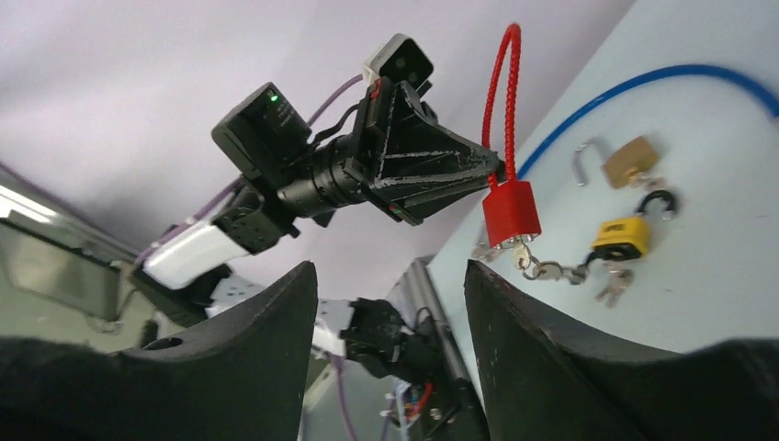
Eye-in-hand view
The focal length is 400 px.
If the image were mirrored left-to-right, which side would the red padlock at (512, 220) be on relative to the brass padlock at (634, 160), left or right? right
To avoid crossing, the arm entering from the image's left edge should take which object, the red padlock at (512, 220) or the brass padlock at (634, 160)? the red padlock
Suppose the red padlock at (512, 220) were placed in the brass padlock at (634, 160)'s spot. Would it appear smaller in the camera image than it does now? yes
